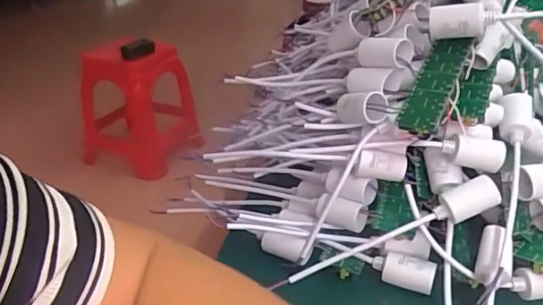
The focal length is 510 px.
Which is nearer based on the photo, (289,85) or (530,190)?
(530,190)

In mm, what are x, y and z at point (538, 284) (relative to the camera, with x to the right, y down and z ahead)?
(226, 112, 432)

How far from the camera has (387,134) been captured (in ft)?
1.525

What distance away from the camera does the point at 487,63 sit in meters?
0.469

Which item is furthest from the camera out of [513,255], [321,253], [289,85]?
[289,85]

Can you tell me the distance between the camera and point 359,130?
0.490 metres

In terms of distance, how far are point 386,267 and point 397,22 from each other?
0.224m

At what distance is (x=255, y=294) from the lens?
27.9cm

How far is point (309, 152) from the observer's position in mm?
529

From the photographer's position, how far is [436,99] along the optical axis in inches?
16.99

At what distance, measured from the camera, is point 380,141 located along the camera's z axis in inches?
18.43

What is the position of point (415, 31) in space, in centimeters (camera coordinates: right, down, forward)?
(13.7, -11.5, 48.6)

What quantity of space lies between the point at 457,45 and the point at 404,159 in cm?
11.2

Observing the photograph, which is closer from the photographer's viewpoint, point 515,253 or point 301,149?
point 515,253

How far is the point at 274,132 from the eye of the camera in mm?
579

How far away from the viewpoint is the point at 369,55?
0.483m

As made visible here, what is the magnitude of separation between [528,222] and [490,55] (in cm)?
15.6

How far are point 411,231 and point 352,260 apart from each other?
60 mm

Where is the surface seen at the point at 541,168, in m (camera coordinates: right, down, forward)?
(0.246, 0.015, 0.465)

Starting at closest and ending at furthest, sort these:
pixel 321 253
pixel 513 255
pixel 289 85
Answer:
pixel 513 255 < pixel 321 253 < pixel 289 85

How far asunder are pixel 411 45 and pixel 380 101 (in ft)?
0.196

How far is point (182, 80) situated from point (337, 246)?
68.95 inches
